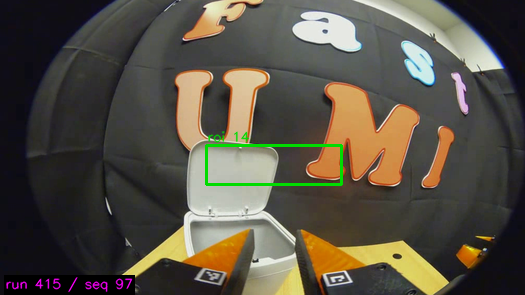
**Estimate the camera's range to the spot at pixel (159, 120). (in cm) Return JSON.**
{"estimate_cm": 50.8}

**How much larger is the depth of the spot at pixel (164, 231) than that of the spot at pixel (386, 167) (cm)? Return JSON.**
{"estimate_cm": 16.4}

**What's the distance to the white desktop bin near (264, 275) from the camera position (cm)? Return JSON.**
{"estimate_cm": 21.9}

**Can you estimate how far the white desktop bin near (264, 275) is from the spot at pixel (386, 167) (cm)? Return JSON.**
{"estimate_cm": 49.7}

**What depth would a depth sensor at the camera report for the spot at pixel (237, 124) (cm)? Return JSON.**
{"estimate_cm": 46.5}

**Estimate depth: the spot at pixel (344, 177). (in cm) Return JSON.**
{"estimate_cm": 46.7}

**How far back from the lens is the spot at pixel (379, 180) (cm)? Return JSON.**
{"estimate_cm": 44.9}

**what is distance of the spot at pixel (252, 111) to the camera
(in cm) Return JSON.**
{"estimate_cm": 45.0}

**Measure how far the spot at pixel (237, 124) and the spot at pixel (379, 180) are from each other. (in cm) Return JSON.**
{"estimate_cm": 49.6}

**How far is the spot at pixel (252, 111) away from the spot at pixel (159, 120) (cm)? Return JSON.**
{"estimate_cm": 34.3}

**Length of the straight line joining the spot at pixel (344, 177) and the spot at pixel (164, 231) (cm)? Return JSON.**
{"estimate_cm": 81.5}

